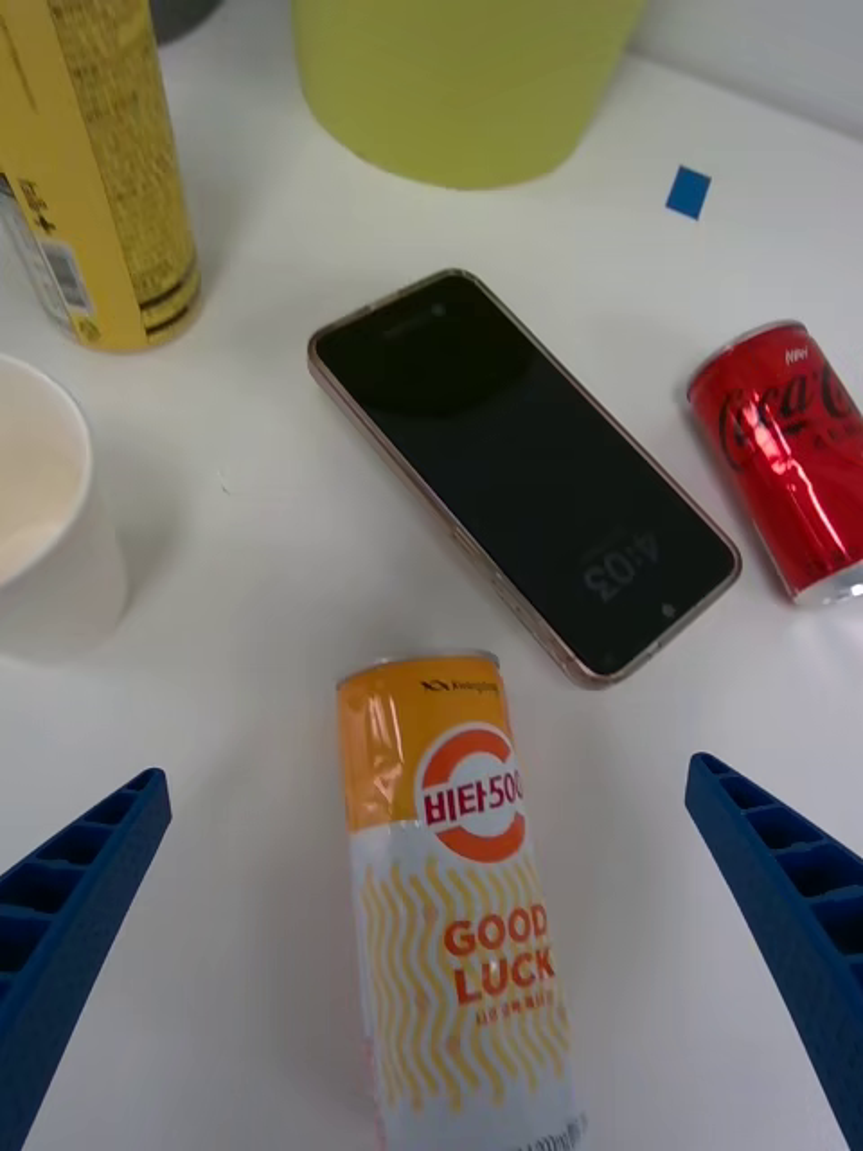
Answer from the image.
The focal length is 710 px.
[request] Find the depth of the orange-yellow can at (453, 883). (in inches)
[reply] 6.9 inches
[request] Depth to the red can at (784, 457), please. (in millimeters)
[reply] 263 millimeters
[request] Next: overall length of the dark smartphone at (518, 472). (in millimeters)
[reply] 161 millimeters
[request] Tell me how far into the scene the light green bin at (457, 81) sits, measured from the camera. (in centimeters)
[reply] 30.3 centimeters
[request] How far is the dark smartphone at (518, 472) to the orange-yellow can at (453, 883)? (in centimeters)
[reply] 13.4 centimeters
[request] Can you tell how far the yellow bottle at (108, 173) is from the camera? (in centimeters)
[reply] 21.4 centimeters
